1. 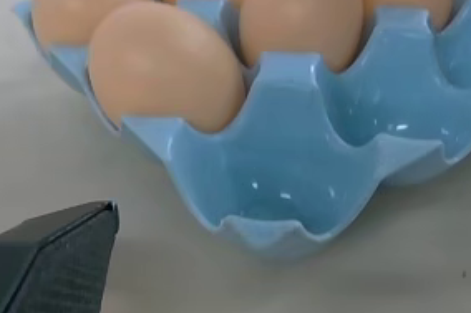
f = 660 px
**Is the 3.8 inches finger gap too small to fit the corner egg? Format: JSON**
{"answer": false}

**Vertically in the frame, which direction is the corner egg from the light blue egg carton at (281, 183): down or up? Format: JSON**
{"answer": "up"}

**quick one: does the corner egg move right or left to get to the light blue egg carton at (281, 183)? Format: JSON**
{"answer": "right"}

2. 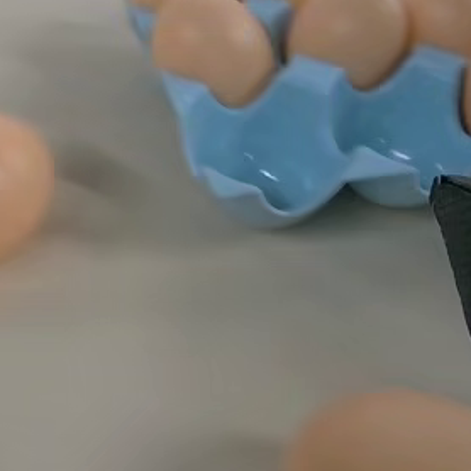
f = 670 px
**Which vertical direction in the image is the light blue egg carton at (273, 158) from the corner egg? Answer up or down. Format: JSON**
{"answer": "down"}

